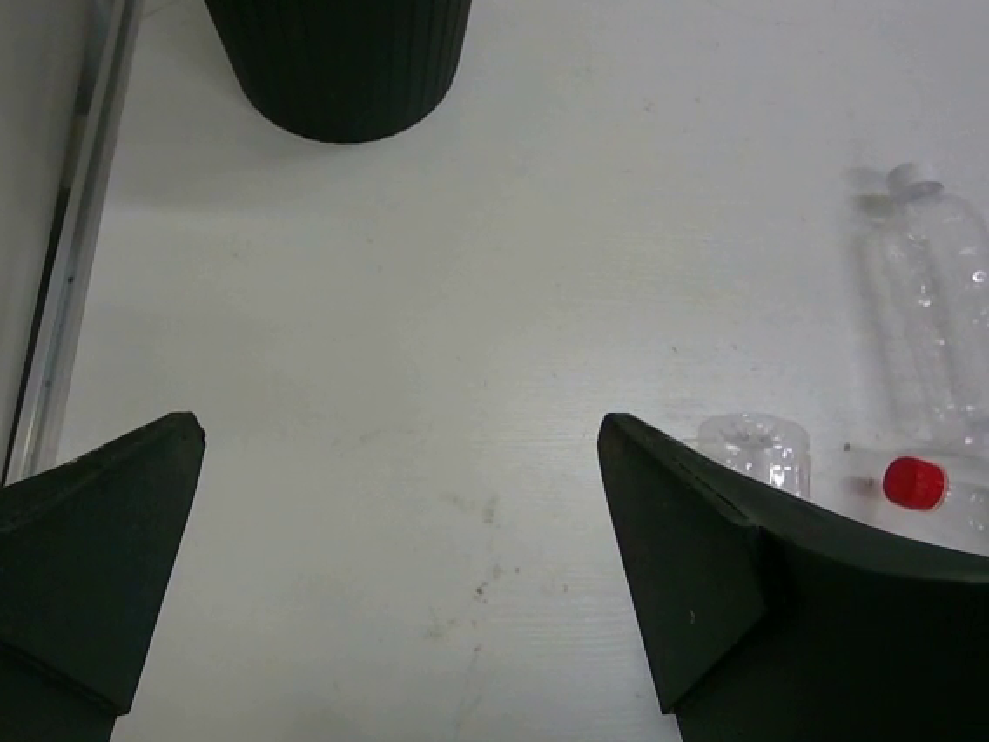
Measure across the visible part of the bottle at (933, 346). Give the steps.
Physical size: about 19.8 cm
Edge pixels: (933, 173), (933, 445)
Size in pixels = 445 - 173 = 272 px
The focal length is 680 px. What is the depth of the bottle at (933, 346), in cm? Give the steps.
Depth = focal length * physical size / size in pixels = 680 * 19.8 / 272 = 49.5 cm
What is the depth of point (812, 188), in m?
0.533
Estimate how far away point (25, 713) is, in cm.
8.3
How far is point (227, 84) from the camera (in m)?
0.545
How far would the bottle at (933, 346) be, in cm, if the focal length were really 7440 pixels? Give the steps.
Depth = focal length * physical size / size in pixels = 7440 * 19.8 / 272 = 541.6 cm
